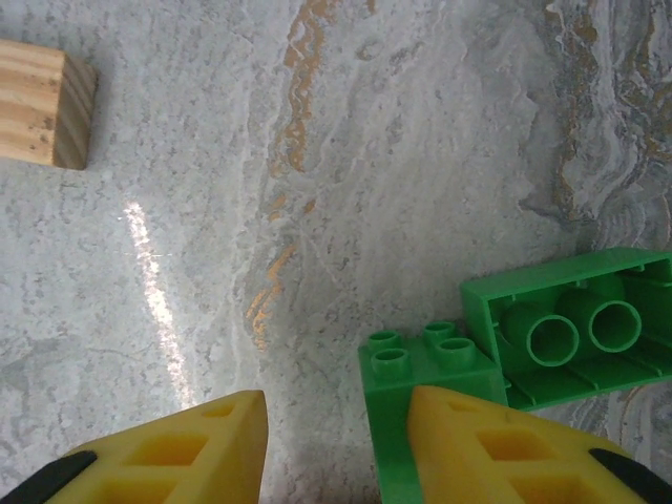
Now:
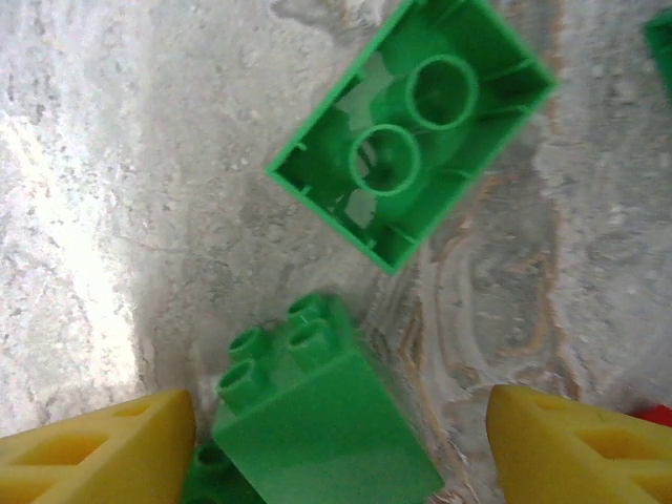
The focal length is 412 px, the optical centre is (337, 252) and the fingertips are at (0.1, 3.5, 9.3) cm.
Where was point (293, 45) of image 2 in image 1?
[531, 229]
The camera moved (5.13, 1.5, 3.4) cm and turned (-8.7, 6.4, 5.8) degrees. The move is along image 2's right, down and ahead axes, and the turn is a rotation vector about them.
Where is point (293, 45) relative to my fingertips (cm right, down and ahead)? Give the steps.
Same point in image 1: (531, 229)
Lens distortion: small
Without the rotation = (531, 229) rotated by (8.7, -6.4, -5.8) degrees = (475, 151)
Disparity in x = 475 − 293 = 182 px
Pixels from centre = 475 − 337 = 138 px
Depth = (focal length × move right − pixels from centre × move ahead) / disparity = (412 × 5.13 − 138 × 3.4) / 182 = (2113.56 − 469.2) / 182 = 1644.36 / 182 = 9.0 cm
Right of the camera = (x − centre x) × depth / focal length = (293 − 337) × 9.0 / 412 = -1.0 cm
Down from the camera = (y − centre y) × depth / focal length = (45 − 252) × 9.0 / 412 = -4.5 cm
Offset = (right, down, depth) − fingertips = (-1.0, -4.5, 9.0) − (0.1, 3.5, 9.3) = (-1.1, -8.0, -0.3) cm
Would the fingertips close on that exact spot? no
